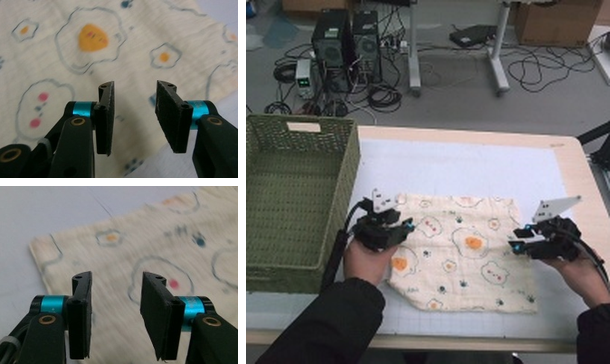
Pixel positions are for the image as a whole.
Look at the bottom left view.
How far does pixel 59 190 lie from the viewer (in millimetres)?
225

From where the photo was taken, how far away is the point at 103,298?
0.502 ft

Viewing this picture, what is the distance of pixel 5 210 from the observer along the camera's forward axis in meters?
0.192

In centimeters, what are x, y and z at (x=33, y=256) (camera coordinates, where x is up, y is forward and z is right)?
(1.7, 16.5, -7.5)

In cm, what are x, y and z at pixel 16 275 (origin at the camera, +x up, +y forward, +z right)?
(0.0, 15.1, -8.3)

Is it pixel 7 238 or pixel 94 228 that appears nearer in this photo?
pixel 7 238

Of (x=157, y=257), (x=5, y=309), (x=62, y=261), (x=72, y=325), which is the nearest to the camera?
(x=72, y=325)

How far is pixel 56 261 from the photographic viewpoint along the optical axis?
166 millimetres

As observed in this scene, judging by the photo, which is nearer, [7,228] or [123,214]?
[7,228]

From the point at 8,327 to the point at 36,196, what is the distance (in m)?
0.153

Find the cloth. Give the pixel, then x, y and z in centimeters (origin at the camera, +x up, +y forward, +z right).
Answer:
(177, 269), at (0.5, 18.4, 5.2)

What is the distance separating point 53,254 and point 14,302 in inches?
2.09

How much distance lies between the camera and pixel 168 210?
0.236 meters

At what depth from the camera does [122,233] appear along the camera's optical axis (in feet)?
0.657

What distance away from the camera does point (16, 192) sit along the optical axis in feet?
0.695

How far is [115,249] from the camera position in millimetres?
185

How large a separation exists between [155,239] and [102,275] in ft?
0.237

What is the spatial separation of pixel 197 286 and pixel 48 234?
0.471ft
